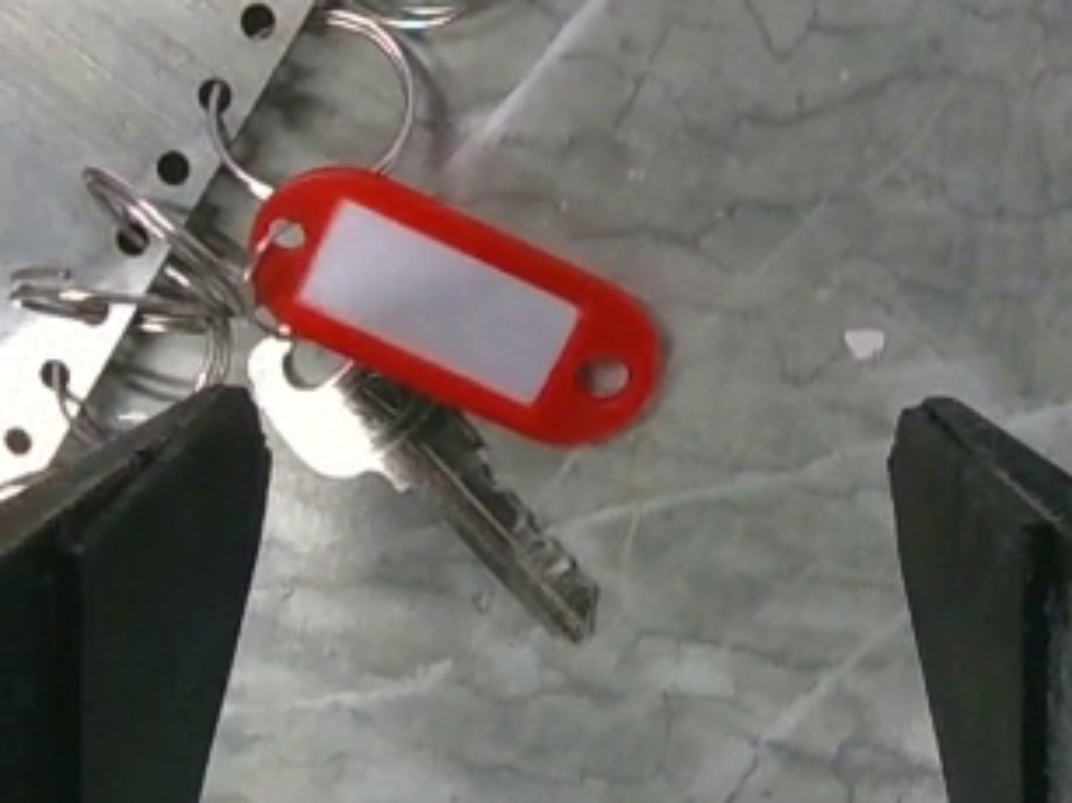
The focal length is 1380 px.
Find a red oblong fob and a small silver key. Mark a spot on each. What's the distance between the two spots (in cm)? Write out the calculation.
Red oblong fob: pixel (375, 270), depth ≈ 15.6 cm
Small silver key: pixel (350, 427), depth ≈ 16.7 cm
Difference in the image plane ≈ 2.0 cm
Depth difference = 16.7 − 15.6 = 1.1 cm
Straight-line distance = √(difference in the image plane² + depth difference²) = √(2.0² + 1.1²) = 2.3 cm
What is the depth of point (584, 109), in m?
0.16
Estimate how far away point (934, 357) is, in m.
0.16
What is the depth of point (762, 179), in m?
0.16
